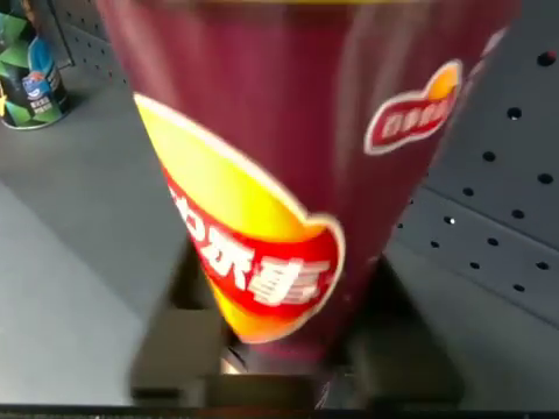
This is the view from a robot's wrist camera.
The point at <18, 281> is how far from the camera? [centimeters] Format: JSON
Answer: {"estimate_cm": 22.6}
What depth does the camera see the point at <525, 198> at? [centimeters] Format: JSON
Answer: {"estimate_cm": 19.6}
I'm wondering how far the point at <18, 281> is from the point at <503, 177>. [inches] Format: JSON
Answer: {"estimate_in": 11.1}
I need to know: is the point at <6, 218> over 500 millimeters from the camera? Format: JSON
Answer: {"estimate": false}
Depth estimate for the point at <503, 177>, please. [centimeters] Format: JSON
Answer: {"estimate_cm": 19.6}
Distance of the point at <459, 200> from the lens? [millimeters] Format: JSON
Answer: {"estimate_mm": 220}
